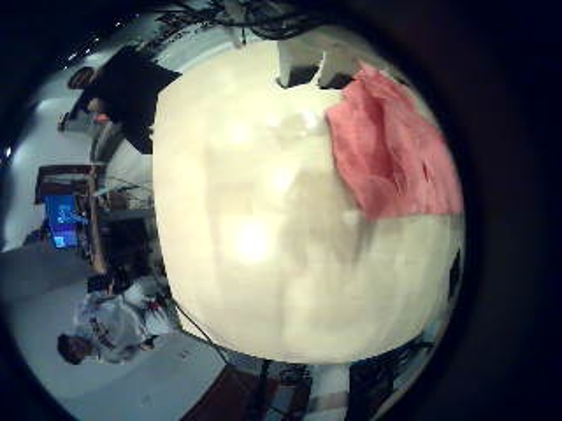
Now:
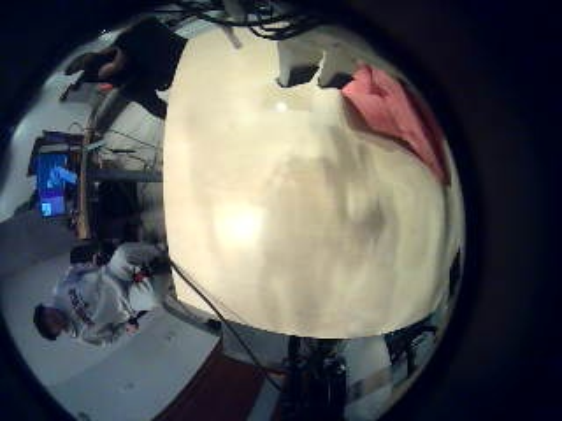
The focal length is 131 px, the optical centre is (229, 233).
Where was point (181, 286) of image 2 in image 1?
[184, 321]
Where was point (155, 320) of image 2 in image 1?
[170, 341]
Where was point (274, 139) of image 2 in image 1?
[224, 238]
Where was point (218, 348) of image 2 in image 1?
[231, 362]
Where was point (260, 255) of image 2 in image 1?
[227, 308]
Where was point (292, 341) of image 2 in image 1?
[267, 360]
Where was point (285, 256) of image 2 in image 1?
[241, 311]
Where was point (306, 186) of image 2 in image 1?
[247, 272]
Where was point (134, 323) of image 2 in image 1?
[150, 344]
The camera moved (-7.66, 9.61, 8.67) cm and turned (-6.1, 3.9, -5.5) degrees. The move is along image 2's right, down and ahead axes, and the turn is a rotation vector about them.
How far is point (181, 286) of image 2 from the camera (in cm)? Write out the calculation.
Same point in image 1: (184, 321)
Lens distortion: too large to triangulate
Estimated depth ≈ 25.5 cm
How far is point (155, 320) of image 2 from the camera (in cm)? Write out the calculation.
Same point in image 1: (170, 341)
Lens distortion: too large to triangulate
Estimated depth ≈ 137.1 cm
